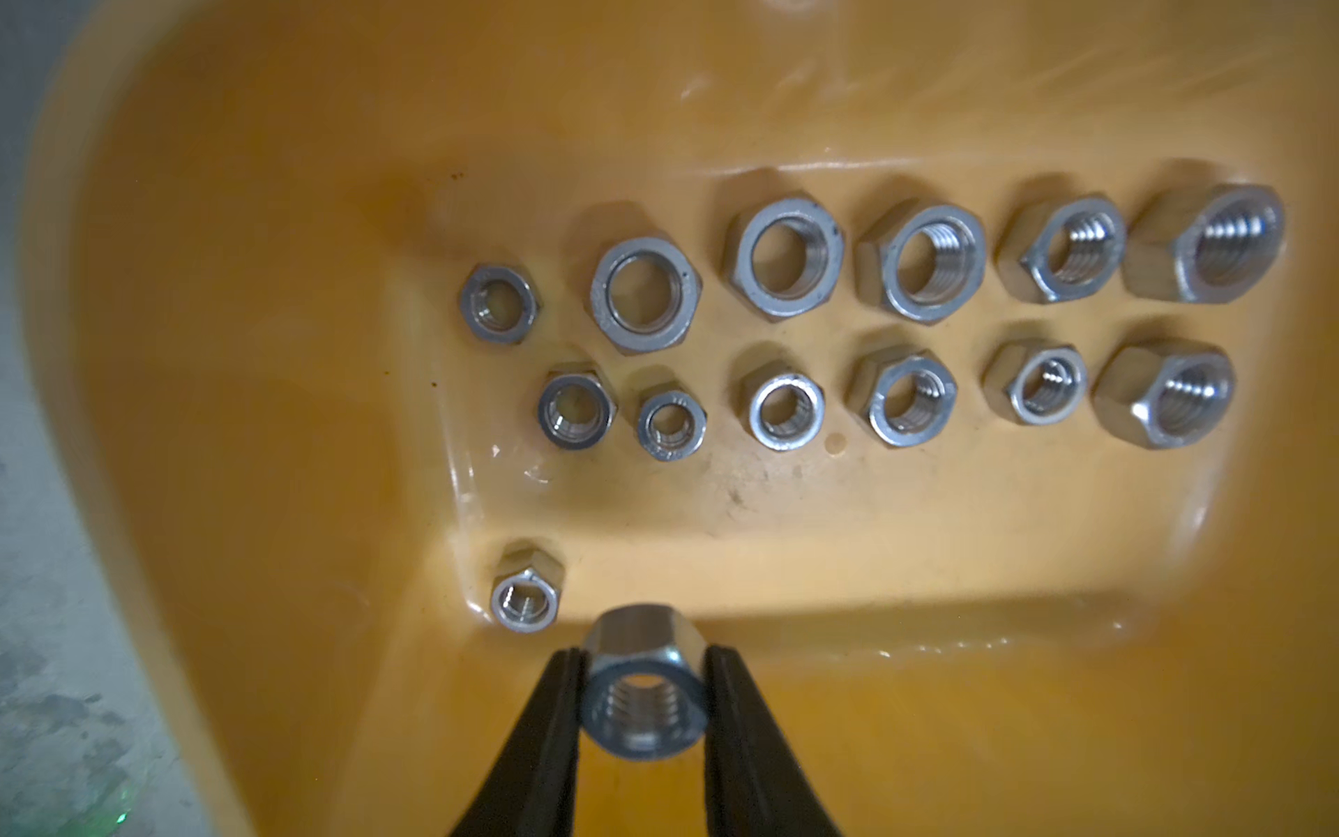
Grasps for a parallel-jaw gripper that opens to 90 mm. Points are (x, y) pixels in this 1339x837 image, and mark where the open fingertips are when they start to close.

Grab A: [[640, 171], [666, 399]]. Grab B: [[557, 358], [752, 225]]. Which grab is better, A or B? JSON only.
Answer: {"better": "A", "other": "blocked"}

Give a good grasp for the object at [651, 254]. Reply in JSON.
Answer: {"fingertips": [[627, 193], [660, 384]]}

